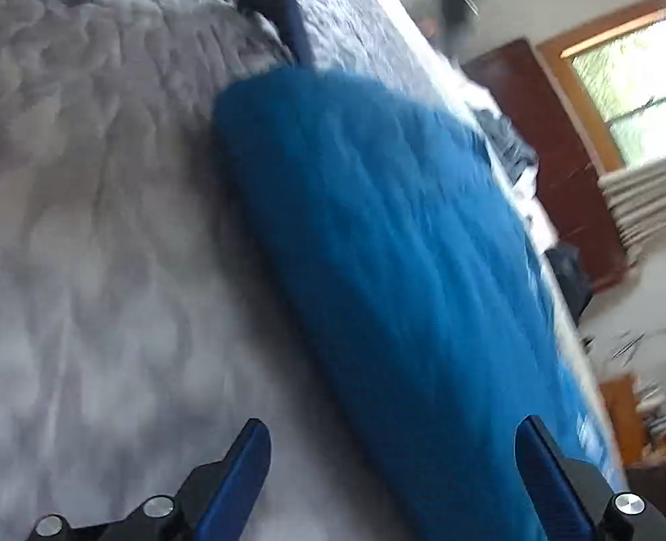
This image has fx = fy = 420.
Question: From this vantage point, how far off is pixel x=229, y=204?
Answer: 14.3 centimetres or so.

Question: How far back from the lens is pixel x=641, y=444?
Answer: It's 167.8 centimetres away.

Question: How much distance separates the camera from pixel x=229, y=515?
Answer: It's about 7.6 centimetres away.

Question: Check if pixel x=663, y=178 is closer to camera than pixel x=301, y=383.
Answer: No.

Question: Pixel x=225, y=181 is how far from the camera?
Answer: I'd say 14.6 centimetres.

Question: How far back from the lens is pixel x=330, y=241?
Answer: Maybe 12.9 centimetres.

